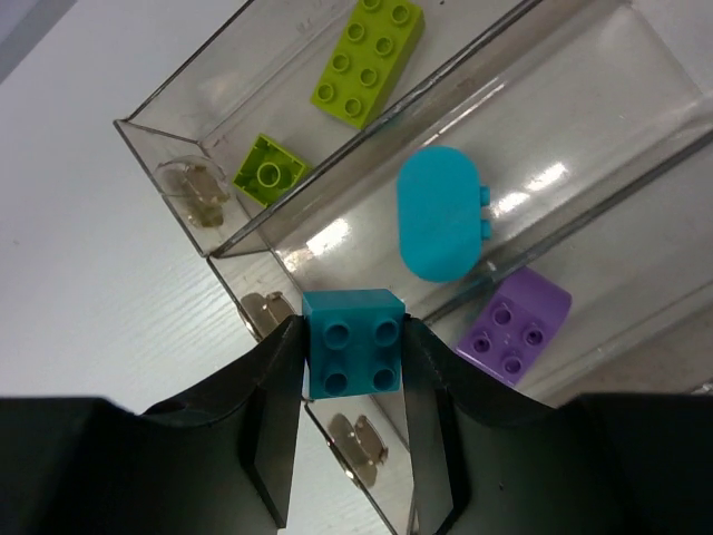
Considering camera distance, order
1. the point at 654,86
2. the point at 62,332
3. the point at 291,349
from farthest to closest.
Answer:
the point at 62,332, the point at 654,86, the point at 291,349

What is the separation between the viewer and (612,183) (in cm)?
21.6

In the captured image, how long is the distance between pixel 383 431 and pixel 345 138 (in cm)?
16.4

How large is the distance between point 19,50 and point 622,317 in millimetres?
407

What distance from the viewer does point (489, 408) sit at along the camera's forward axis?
72 millimetres

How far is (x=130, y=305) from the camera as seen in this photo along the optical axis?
29.0 centimetres

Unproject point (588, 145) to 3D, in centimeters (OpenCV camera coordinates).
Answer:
(11.8, -6.0, 21.7)

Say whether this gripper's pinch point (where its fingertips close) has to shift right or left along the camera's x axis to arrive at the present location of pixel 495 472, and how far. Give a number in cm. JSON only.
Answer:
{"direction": "right", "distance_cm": 1.7}

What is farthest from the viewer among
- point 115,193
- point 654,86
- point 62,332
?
point 62,332

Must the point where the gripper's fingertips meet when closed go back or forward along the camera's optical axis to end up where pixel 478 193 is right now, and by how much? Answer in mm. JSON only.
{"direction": "forward", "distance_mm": 50}

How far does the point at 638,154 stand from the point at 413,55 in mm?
123

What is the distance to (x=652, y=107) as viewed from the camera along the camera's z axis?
0.209 metres

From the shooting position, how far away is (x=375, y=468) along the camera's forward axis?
219 mm

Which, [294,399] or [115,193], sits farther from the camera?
[115,193]

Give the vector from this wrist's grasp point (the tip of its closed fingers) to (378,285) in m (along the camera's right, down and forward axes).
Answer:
(0.014, -0.009, 0.101)

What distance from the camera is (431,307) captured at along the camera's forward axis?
243mm

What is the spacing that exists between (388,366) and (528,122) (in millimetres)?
154

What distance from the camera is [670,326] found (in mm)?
216

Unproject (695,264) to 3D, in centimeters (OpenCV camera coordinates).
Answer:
(16.7, 0.0, 21.1)

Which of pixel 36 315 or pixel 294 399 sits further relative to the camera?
pixel 36 315

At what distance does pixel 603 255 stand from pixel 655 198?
3.6 centimetres

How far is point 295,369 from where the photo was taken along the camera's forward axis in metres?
0.125

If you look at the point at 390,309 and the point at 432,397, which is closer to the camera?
the point at 432,397

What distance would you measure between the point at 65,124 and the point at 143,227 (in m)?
0.089

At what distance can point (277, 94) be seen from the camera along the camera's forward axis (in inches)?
9.89

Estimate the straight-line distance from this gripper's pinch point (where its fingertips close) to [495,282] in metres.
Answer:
0.067

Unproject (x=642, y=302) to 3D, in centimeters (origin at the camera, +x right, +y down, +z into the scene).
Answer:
(14.6, 1.9, 21.8)
